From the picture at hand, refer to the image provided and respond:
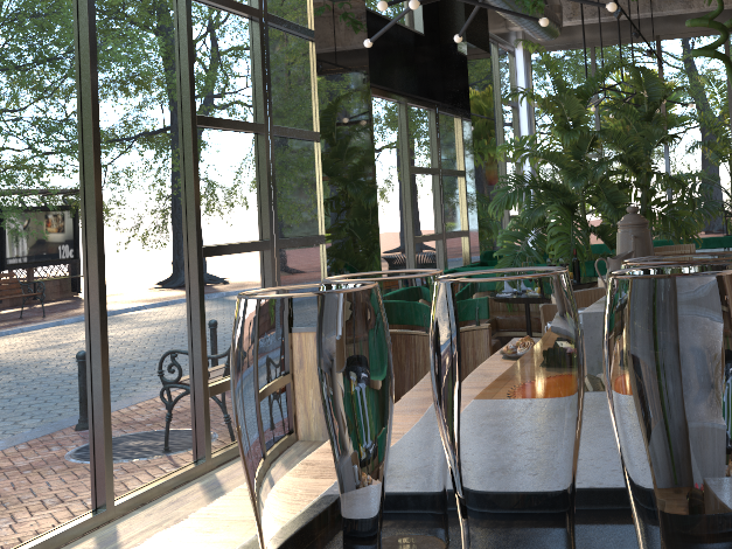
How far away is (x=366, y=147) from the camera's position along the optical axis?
8152mm

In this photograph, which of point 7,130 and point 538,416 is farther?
point 7,130

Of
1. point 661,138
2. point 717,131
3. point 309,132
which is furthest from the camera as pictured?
point 717,131

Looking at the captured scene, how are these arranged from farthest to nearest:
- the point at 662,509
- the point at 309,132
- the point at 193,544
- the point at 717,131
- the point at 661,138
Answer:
the point at 717,131
the point at 661,138
the point at 309,132
the point at 193,544
the point at 662,509

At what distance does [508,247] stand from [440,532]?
10.2m

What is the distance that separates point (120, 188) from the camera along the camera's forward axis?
5.96 m

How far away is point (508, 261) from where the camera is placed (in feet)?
35.3

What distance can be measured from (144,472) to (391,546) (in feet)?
18.3

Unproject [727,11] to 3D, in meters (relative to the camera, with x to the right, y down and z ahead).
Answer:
(5.06, -3.68, 13.79)

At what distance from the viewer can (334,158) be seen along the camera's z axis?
757cm

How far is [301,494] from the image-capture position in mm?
674

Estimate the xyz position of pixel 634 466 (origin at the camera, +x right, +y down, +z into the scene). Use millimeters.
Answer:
(156, 112, 605)

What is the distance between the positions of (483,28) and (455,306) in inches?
451

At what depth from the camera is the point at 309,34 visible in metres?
7.32

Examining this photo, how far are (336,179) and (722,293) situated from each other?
23.2 ft

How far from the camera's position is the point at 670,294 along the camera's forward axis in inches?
22.7

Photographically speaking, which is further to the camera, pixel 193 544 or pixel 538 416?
pixel 193 544

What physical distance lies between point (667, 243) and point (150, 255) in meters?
9.73

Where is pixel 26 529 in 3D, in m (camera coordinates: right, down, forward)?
(-1.52, 1.14, 5.28)

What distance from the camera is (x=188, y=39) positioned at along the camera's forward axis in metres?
6.50

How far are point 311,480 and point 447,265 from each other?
10616mm

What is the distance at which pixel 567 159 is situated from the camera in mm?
11080

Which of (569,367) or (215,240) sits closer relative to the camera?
(569,367)
